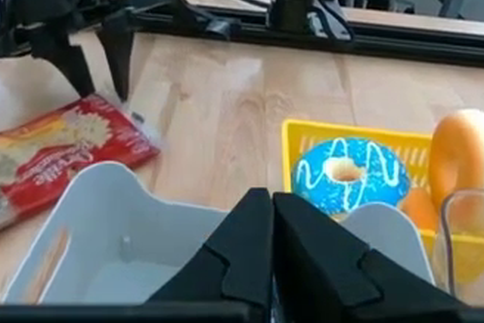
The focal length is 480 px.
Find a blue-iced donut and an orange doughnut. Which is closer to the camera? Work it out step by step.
Blue-iced donut: at (348, 174), depth ≈ 33.4 cm
Orange doughnut: at (471, 146), depth ≈ 30.1 cm
Depths: 30.1 < 33.4
Closer to the camera: orange doughnut
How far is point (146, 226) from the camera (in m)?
0.30
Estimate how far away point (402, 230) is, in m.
0.26
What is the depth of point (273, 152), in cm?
43.7
